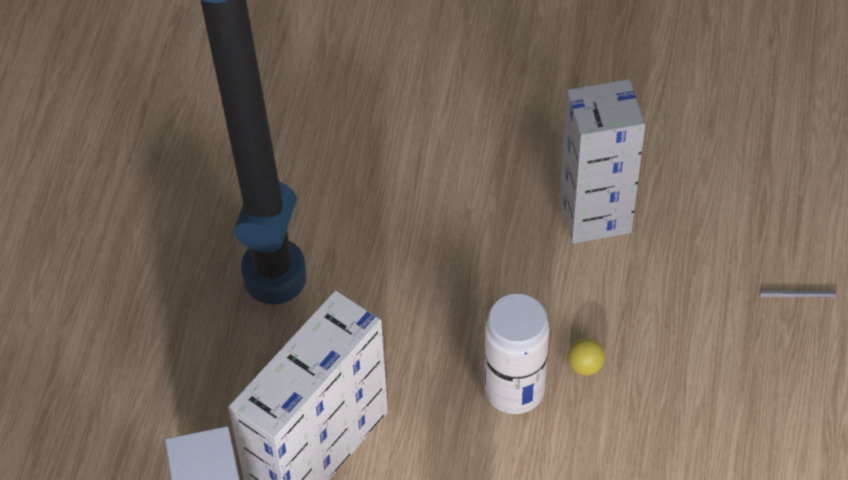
nearer the camera, the spot at pixel 486,12 or the spot at pixel 302,466:
The spot at pixel 302,466
the spot at pixel 313,434 z-depth:
195 centimeters
the ball located at 586,356 z distance from camera:
210 centimeters
the box located at 601,160 depth (from camera):
209 centimeters
distance from camera to the spot at pixel 283,128:
231 centimeters
the spot at pixel 506,121 distance to camera:
231 centimeters
depth to the spot at pixel 363,128:
231 centimeters
the spot at pixel 366,202 camera depth:
225 centimeters
